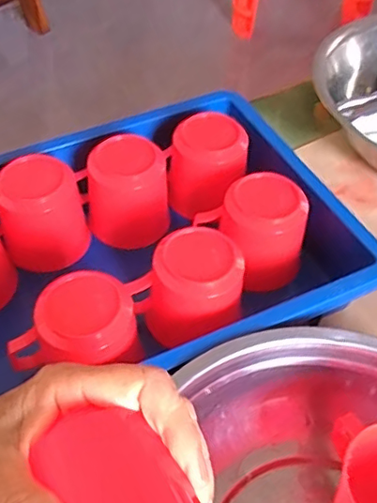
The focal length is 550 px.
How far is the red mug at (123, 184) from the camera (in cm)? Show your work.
Endpoints: (128, 133), (128, 249)
True span ≈ 10.0 cm
Span in pixels = 249 − 133 = 116 px
Distance = focal length × true span / span in pixels = 550 × 10.0 / 116 = 47.4 cm
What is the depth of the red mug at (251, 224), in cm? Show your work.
Endpoints: (227, 189), (296, 274)
True span ≈ 8.9 cm
Span in pixels = √((296 − 227)² + (274 − 189)²) = 109 px
Distance = focal length × true span / span in pixels = 550 × 8.9 / 109 = 44.9 cm
